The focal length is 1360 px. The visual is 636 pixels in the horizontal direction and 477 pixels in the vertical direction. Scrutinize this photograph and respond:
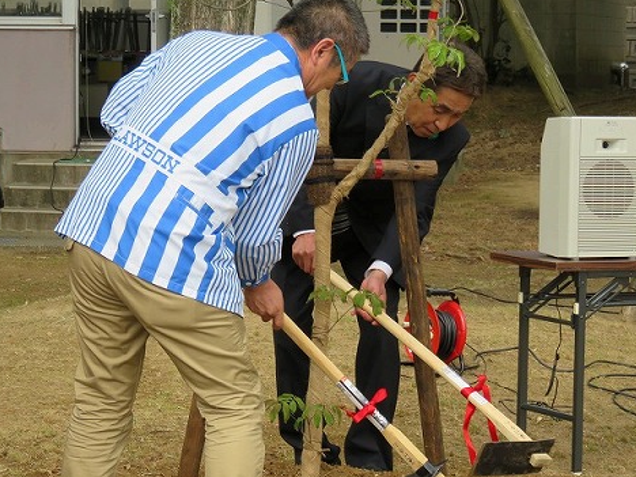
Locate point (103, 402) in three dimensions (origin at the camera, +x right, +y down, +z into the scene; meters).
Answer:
(-0.64, 0.49, 4.05)

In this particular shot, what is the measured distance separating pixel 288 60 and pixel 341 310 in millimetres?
5434

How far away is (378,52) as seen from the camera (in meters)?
17.1

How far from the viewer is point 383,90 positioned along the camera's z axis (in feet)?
15.7

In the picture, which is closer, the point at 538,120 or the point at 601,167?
the point at 601,167

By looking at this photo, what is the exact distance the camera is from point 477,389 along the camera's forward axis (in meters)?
4.63

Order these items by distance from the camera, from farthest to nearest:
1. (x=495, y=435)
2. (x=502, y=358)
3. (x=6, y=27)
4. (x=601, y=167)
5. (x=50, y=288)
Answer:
(x=6, y=27), (x=50, y=288), (x=502, y=358), (x=601, y=167), (x=495, y=435)

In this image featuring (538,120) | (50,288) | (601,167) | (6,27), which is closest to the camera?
(601,167)

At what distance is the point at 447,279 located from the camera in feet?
36.7

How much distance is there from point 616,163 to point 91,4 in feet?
37.6

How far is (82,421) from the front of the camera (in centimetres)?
405

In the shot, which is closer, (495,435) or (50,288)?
(495,435)

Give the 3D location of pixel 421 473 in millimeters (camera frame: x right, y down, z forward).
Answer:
(342, 773, 4462)

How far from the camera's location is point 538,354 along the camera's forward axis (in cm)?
835

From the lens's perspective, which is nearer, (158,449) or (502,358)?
(158,449)

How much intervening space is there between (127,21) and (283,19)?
39.4 feet

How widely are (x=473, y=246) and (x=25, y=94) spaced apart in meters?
4.92

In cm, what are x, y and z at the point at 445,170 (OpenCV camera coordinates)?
(50, -27, 533)

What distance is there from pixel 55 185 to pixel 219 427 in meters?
10.1

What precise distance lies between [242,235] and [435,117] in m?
1.40

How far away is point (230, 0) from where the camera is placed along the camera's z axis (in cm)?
843

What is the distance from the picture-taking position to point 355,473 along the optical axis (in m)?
5.20

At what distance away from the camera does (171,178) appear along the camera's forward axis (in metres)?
3.63
